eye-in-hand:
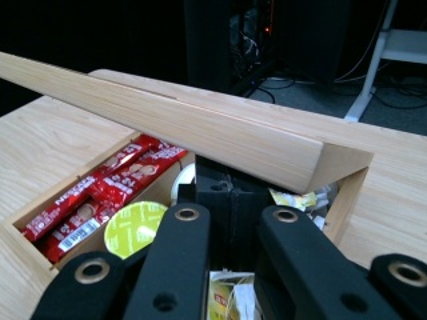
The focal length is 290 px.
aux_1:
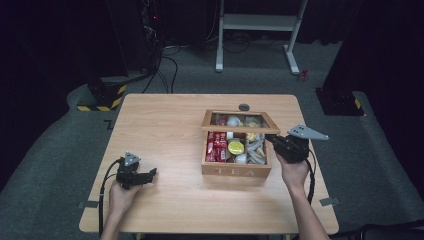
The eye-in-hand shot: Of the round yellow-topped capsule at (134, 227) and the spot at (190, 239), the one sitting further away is the round yellow-topped capsule at (134, 227).
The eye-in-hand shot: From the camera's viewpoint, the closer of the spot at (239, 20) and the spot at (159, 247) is the spot at (159, 247).
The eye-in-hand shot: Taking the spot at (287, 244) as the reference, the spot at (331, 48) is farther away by 1448 millimeters.
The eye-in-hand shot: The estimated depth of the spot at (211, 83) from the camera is 1576 millimeters.
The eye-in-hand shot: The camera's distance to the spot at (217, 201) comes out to 80 millimeters.
